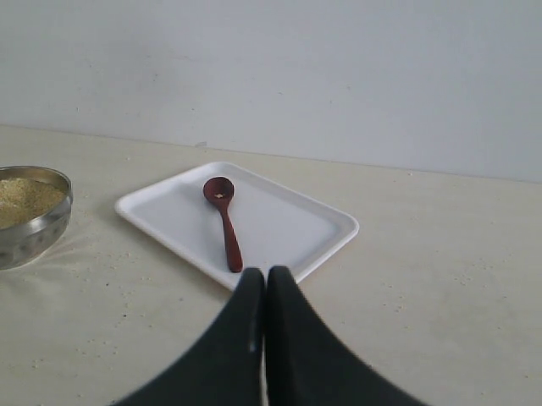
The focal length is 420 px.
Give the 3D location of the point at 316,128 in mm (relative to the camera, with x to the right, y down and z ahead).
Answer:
(75, -90, 664)

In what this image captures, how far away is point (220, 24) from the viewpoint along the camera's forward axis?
1.992 feet

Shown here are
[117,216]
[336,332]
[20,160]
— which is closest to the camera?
[336,332]

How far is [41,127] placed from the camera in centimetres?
75.0

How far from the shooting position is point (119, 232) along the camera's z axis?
48.7 cm

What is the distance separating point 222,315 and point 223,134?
62.2 cm

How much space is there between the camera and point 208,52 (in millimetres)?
631

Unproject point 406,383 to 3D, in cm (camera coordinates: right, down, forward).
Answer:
(10.7, 15.4, 32.8)

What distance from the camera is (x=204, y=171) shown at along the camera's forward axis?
2.027 ft

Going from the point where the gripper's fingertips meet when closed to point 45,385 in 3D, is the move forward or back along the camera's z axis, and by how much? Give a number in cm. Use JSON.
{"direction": "forward", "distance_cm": 19.3}

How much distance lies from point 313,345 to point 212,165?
562 mm

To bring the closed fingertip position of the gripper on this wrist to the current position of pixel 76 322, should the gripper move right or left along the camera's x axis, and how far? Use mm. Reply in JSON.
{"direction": "left", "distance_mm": 167}

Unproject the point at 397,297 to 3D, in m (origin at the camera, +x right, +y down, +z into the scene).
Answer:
(0.127, 0.110, 0.413)

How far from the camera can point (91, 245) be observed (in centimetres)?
46.2

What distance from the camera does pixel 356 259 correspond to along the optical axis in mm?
462

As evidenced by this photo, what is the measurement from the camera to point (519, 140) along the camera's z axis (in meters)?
0.619

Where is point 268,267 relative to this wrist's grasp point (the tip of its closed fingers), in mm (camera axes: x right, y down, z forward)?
(0, 55, 319)

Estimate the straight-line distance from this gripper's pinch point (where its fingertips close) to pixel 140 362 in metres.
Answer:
0.261

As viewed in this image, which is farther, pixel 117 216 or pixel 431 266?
pixel 117 216

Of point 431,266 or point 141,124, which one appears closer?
point 431,266

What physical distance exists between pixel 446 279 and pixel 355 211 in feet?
0.482

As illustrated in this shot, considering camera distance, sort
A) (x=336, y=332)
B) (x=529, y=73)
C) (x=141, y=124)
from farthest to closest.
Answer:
(x=141, y=124) > (x=529, y=73) > (x=336, y=332)

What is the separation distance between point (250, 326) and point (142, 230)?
420 mm

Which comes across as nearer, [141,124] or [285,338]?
[285,338]

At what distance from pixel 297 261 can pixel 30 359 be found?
25.4 centimetres

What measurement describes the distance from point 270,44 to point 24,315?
1.491 ft

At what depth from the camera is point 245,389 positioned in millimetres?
63
